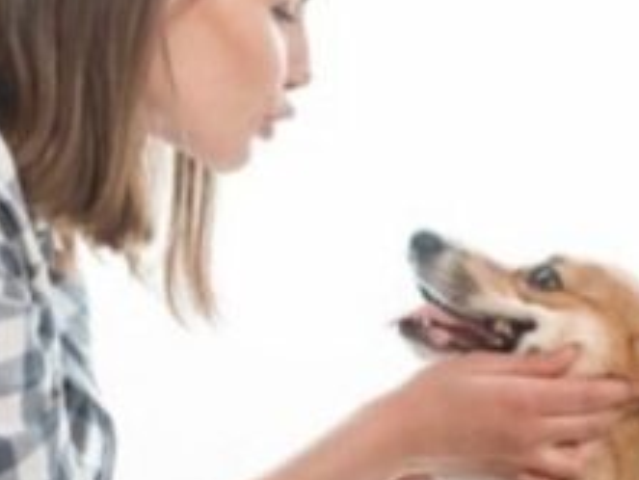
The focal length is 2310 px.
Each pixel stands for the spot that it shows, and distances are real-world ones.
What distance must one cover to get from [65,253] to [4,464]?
23 centimetres

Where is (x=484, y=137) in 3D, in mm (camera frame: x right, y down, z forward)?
(144, -90, 2044)

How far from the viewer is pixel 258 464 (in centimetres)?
207

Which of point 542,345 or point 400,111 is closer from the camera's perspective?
point 542,345

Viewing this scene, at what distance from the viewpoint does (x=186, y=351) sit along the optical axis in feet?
6.77

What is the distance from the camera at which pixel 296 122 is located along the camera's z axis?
204 cm

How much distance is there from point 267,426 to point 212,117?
1.87ft

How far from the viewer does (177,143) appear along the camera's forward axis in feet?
5.14

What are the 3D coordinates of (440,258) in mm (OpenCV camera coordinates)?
(83, 13, 1585)

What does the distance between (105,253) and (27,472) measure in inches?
11.0

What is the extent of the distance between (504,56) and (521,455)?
631mm

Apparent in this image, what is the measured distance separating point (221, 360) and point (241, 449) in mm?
83

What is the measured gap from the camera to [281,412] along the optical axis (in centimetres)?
206

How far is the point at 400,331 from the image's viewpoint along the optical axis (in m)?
1.61

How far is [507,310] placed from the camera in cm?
157

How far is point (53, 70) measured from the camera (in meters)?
1.45

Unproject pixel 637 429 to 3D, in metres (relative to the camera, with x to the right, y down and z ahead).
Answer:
(0.21, 0.13, 1.56)

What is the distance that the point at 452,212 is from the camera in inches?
80.4

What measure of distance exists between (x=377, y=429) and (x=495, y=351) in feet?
0.38
